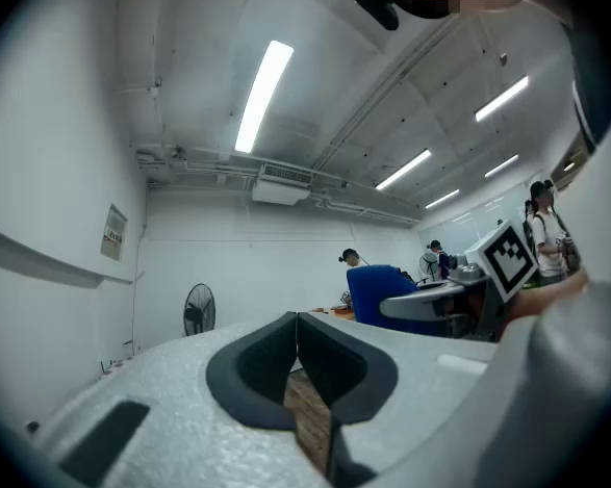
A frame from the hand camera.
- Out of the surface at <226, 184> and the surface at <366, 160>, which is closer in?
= surface at <226, 184>
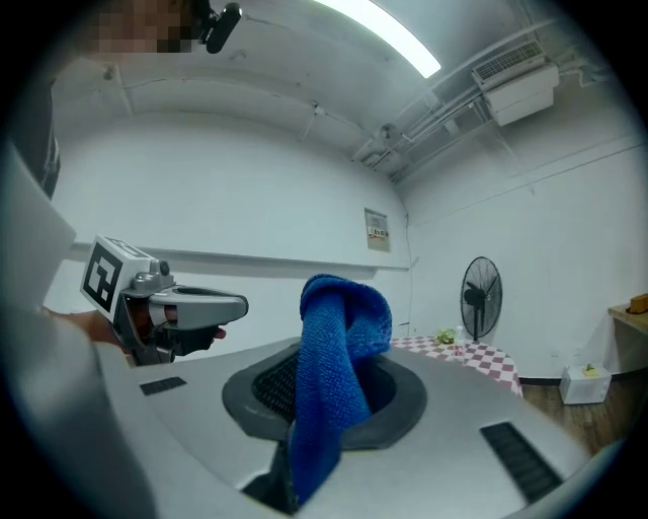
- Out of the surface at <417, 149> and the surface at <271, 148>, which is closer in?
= surface at <271, 148>
